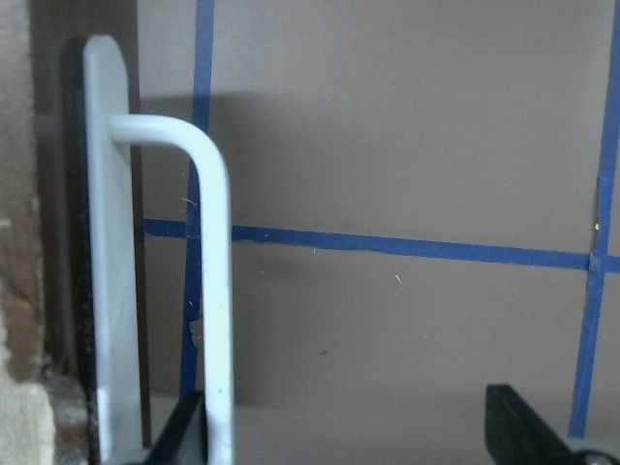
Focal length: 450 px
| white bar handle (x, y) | (218, 292) |
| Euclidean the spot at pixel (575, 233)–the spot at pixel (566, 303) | 42 mm. |
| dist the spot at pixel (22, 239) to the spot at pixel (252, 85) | 190 mm. |
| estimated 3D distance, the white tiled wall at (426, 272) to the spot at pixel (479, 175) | Not in this picture. |
